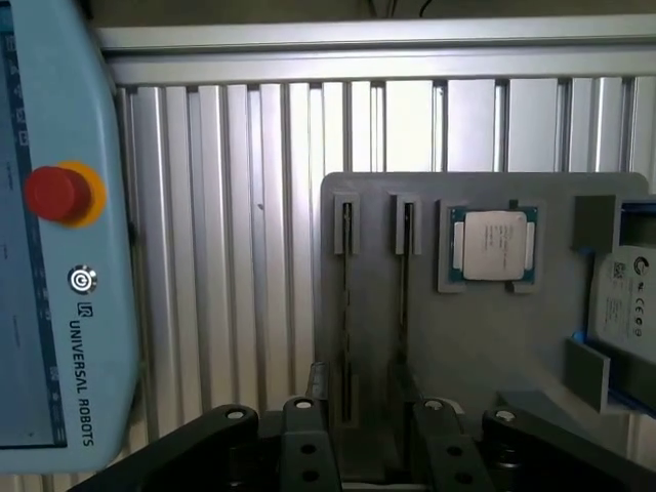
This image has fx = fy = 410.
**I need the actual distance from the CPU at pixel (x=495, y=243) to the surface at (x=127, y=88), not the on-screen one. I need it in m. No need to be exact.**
0.26 m

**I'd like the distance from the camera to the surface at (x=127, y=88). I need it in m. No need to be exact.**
0.27 m

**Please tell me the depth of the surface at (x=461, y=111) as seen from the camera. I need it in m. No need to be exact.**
0.26 m

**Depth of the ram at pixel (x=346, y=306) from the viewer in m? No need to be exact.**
0.26 m

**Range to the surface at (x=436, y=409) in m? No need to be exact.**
0.10 m

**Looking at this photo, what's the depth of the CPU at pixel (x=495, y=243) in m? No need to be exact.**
0.24 m

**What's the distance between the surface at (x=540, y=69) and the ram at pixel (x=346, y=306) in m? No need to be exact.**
0.20 m

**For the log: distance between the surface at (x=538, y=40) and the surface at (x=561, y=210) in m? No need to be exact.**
0.11 m

